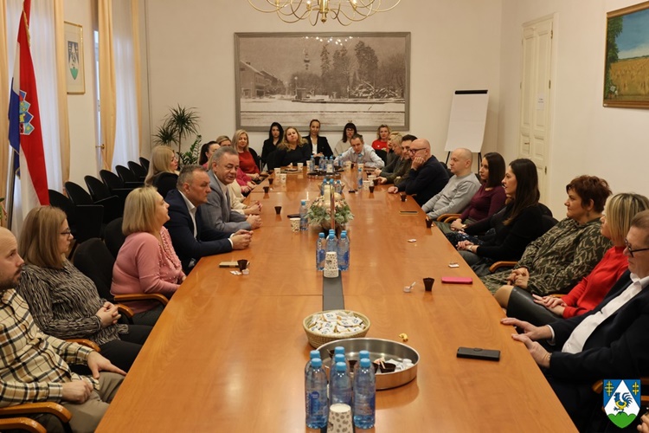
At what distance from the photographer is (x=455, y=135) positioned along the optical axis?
474 inches

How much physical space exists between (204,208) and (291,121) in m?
7.23

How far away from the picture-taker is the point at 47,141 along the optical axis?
736 centimetres

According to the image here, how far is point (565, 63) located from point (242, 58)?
18.2ft

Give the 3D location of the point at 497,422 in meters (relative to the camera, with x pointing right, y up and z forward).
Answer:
(0.53, -0.63, 2.15)

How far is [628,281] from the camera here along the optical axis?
3152mm

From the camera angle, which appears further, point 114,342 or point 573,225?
point 573,225

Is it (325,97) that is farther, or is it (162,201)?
(325,97)

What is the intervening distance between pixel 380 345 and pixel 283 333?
50cm

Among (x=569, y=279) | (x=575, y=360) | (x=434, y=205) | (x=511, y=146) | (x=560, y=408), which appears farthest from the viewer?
(x=511, y=146)

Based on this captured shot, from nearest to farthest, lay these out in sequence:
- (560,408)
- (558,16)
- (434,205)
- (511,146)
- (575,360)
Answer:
1. (560,408)
2. (575,360)
3. (434,205)
4. (558,16)
5. (511,146)

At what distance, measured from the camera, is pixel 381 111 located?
12.3 metres

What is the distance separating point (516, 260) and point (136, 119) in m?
7.67

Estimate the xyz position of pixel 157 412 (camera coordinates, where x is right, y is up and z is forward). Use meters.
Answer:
(-0.53, -0.63, 2.24)

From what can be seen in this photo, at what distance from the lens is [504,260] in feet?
16.8

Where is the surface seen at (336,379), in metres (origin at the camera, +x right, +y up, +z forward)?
(0.04, -0.49, 2.12)

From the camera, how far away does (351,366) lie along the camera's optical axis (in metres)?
2.34

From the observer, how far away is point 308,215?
16.4 ft

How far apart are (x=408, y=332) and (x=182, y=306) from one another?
1.12m

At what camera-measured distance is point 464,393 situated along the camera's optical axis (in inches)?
92.8

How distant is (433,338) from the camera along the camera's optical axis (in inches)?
114

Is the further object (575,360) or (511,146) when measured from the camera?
(511,146)

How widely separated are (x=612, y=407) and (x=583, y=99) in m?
6.35
